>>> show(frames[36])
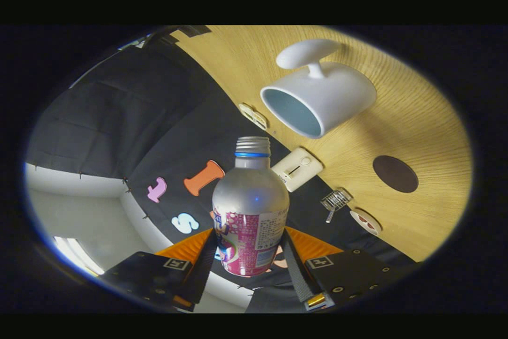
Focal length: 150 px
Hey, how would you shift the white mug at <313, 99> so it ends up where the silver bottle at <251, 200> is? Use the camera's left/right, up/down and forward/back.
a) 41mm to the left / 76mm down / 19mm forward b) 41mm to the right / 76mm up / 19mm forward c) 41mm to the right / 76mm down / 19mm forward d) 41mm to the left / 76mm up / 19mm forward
a
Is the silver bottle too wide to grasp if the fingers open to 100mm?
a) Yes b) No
b
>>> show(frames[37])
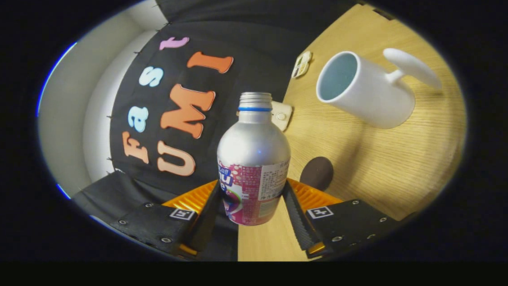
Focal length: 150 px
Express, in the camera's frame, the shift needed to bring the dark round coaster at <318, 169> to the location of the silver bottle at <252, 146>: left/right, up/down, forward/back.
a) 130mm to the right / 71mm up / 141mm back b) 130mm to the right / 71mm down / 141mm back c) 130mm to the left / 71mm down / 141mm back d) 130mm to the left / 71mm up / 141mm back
d
